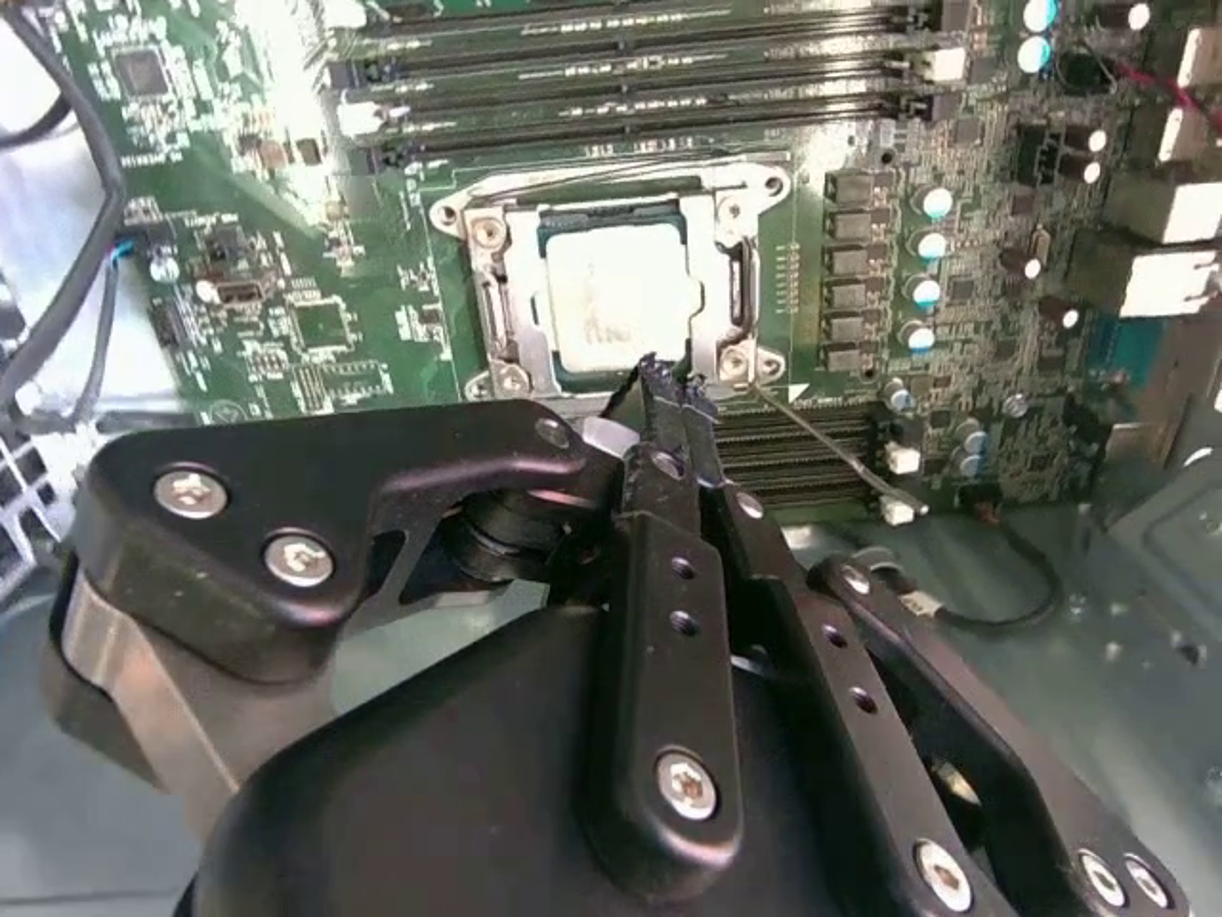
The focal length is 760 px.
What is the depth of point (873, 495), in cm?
26.1
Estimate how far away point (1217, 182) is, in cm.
18.9
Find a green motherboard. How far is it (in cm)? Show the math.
Position in the image: (440, 201)
Endpoints: (138, 254), (1074, 254)
Size in pixels = 1074 - 138 = 936 px
Physical size ≈ 27.9 cm
Distance from the camera = focal length · physical size / size in pixels = 760 · 27.9 / 936 = 22.7 cm
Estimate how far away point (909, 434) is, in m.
0.23
